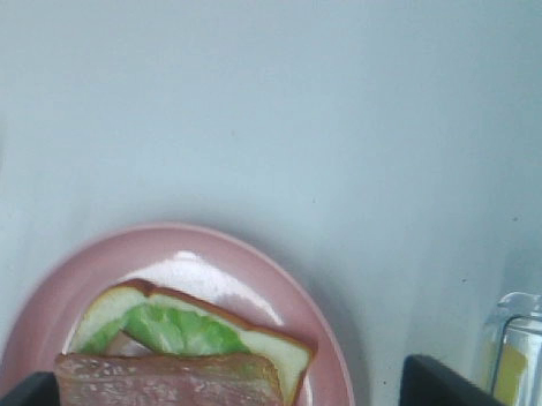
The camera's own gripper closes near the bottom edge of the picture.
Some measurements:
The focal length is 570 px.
Measured sideways from the fingers, the position of the bacon located at (208, 397) is 0.1 in left.
The forward distance from the fingertips along the gripper's axis to the bacon located at (208, 397) is 6.4 in.
